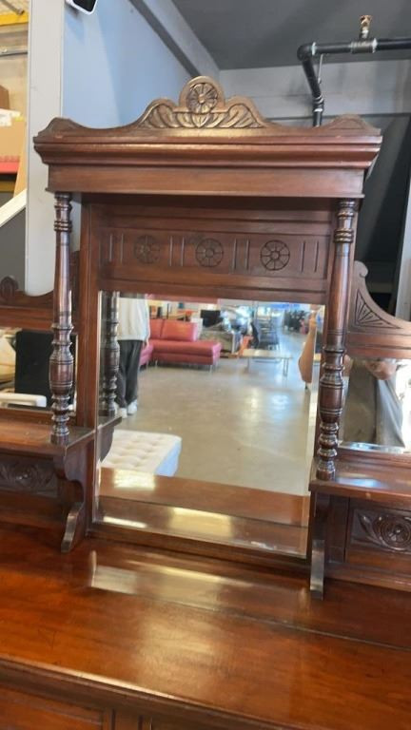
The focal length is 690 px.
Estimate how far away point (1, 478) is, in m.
1.675
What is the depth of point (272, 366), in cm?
159.2
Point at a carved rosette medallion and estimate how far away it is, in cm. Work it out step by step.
Location: (202, 110)
Opposite edges: (145, 111), (256, 109)
Size in the image = √((256 - 145)² + (111 - 109)²) = 111 px
Actual size ≈ 21.0 cm
Distance = focal length · actual size / size in the image = 690 · 21.0 / 111 = 130.5 cm
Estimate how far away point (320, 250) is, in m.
1.415
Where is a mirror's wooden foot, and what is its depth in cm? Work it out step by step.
Location: (319, 546)
Opposite edges: (316, 597), (322, 494)
Size in the image = √((322 - 316)² + (597 - 494)²) = 103 px
Actual size ≈ 21.1 cm
Distance = focal length · actual size / size in the image = 690 · 21.1 / 103 = 141.3 cm
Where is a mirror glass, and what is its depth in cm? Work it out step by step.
Location: (212, 413)
Opposite edges: (197, 532), (227, 300)
Size in the image = √((227 - 197)² + (532 - 300)²) = 234 px
Actual size ≈ 55.3 cm
Distance = focal length · actual size / size in the image = 690 · 55.3 / 234 = 163.1 cm
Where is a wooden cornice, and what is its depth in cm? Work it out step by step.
Location: (205, 147)
Opposite edges: (37, 147), (380, 144)
Size in the image = √((380 - 37)² + (147 - 144)²) = 343 px
Actual size ≈ 64.4 cm
Distance = focal length · actual size / size in the image = 690 · 64.4 / 343 = 129.6 cm
